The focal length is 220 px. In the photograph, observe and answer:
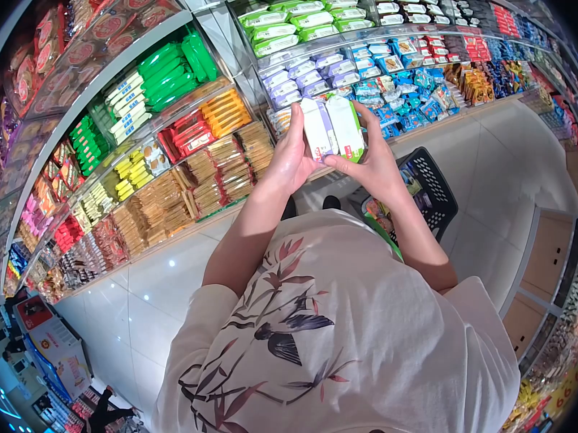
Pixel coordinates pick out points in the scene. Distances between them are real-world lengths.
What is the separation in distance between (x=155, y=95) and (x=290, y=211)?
1.109m

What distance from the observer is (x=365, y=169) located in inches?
11.14

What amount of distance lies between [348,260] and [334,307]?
3.02 inches

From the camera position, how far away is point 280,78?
1.962ft

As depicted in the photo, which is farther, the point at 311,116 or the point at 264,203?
the point at 264,203

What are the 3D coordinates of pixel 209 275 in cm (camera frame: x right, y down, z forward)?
(-13.4, 10.0, 34.7)

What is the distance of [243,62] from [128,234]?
896 mm

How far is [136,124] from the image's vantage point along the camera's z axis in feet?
1.189

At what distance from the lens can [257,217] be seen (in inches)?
12.75

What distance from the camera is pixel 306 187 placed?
1.321 meters

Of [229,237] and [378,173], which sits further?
[229,237]

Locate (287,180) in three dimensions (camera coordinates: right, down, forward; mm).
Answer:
(-2, -51, 314)

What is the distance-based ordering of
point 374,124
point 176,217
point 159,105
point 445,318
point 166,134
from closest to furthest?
point 445,318
point 374,124
point 159,105
point 166,134
point 176,217

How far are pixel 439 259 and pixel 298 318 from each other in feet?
0.850

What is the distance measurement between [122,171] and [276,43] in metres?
0.759

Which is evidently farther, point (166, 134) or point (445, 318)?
point (166, 134)

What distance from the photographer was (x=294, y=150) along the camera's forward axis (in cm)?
29.4

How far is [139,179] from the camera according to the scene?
2.157 ft

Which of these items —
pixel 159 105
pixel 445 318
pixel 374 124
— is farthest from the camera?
pixel 159 105

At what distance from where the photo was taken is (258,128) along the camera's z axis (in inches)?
32.71

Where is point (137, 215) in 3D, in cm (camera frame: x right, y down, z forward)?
(-73.4, -1.0, 89.8)

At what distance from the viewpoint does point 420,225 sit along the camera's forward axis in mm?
287

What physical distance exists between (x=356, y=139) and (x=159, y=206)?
85.6cm
